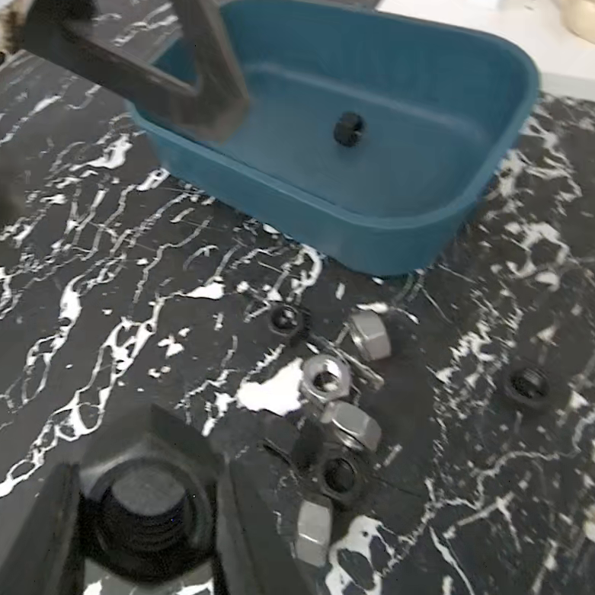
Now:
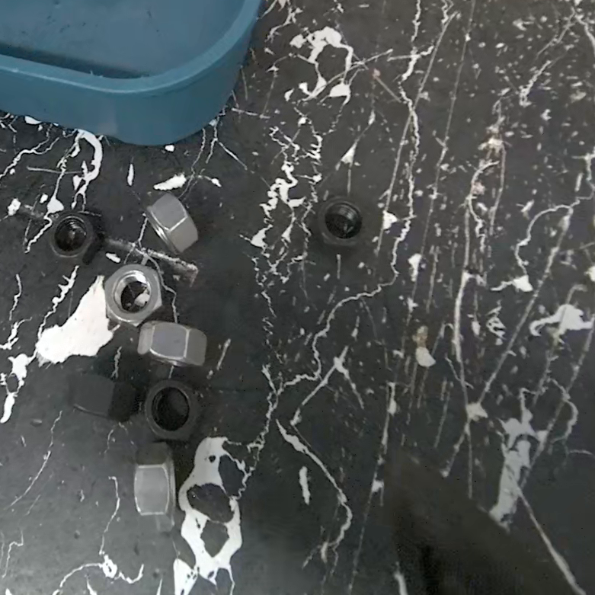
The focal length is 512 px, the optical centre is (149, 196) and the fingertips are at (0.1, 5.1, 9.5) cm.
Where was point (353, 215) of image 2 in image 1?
[538, 383]
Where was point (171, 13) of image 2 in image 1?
[401, 177]
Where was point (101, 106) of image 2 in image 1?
[334, 230]
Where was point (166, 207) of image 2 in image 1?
[366, 323]
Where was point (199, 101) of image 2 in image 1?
[411, 251]
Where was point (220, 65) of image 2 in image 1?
[436, 227]
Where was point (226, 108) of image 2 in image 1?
[434, 263]
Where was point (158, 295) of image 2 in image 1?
[346, 387]
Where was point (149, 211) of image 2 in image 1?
[351, 322]
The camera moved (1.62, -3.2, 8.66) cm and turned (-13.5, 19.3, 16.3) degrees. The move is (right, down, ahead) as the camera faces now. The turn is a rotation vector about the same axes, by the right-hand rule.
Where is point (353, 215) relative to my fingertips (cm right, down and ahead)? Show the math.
Match in image 1: (538, 383)
Lens distortion: small, but non-square pixels can throw off triangulation
Estimated depth ≈ 21.6 cm
Right of the camera = (x - centre x) · depth / focal length = (353 - 149) · 21.6 / 512 = 8.6 cm
Down from the camera = (y - centre y) · depth / focal length = (215 - 196) · 21.6 / 512 = 0.8 cm
From the fingertips = (right, down, depth) - fingertips = (8.6, 0.8, 21.6) - (0.1, 5.1, 9.5) = (8.5, -4.3, 12.1) cm
Between the fingers? no
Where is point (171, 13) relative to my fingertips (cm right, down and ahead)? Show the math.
Match in image 1: (401, 177)
Lens distortion: small, but non-square pixels can throw off triangulation
Estimated depth ≈ 28.1 cm
Right of the camera ≈ 1.2 cm
Down from the camera ≈ -9.4 cm
From the fingertips = (right, down, depth) - fingertips = (1.2, -9.4, 28.1) - (0.1, 5.1, 9.5) = (1.1, -14.5, 18.6) cm
Between the fingers? no
